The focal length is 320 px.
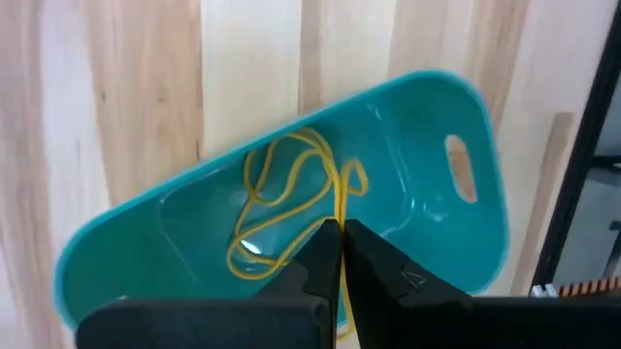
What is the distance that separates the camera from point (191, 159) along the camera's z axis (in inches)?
5.80

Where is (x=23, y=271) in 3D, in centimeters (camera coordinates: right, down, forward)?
(-13.3, 4.3, 14.3)

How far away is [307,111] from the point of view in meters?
0.154

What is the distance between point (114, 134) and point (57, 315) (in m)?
0.097

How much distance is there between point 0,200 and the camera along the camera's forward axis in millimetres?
132

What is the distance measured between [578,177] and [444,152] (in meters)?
0.142

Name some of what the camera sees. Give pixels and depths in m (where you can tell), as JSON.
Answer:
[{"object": "teal basket", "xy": [426, 126], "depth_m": 0.141}, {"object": "yellow rubber band", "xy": [290, 194]}]

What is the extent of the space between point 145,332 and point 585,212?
0.287 metres

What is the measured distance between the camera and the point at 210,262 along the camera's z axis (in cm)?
16.1

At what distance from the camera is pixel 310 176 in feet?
0.531

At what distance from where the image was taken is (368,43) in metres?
0.152

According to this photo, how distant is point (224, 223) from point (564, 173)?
0.224 m

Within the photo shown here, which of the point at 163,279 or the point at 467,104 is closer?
the point at 467,104

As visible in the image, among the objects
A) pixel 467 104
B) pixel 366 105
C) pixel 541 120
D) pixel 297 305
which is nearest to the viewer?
pixel 297 305

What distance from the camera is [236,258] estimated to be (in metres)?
0.164

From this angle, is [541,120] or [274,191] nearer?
[274,191]

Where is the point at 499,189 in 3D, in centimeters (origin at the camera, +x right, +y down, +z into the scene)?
(7.3, 0.5, 12.2)

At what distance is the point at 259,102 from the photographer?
0.483 ft
